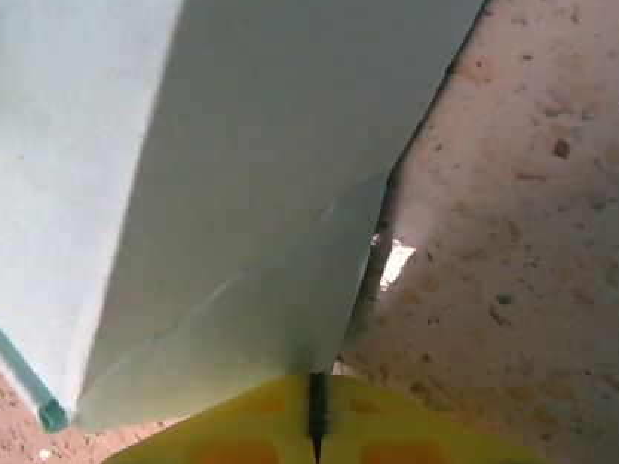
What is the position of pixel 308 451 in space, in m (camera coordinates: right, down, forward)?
(0.000, 0.025, 0.068)

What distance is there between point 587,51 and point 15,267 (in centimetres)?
7.4

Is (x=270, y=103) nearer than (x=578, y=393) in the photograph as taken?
Yes

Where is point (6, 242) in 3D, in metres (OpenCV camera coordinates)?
(-0.038, 0.001, 0.074)

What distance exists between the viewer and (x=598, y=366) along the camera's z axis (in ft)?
0.245

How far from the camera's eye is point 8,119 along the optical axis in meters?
0.064

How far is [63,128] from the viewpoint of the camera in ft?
0.192

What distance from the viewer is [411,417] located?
0.250 ft

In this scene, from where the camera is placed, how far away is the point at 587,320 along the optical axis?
0.242ft

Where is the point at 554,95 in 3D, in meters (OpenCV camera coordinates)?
(0.029, -0.016, 0.068)

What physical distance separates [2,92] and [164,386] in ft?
0.137

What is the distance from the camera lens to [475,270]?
81 mm

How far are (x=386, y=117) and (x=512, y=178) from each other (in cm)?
1.8

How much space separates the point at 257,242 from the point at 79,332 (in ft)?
0.076

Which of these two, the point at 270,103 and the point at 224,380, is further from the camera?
the point at 224,380

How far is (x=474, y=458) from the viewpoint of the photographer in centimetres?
6.6

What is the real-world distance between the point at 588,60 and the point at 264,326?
5.3 centimetres

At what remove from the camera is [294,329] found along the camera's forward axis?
0.288ft

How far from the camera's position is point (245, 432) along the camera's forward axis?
0.073m

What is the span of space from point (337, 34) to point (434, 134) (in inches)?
1.07
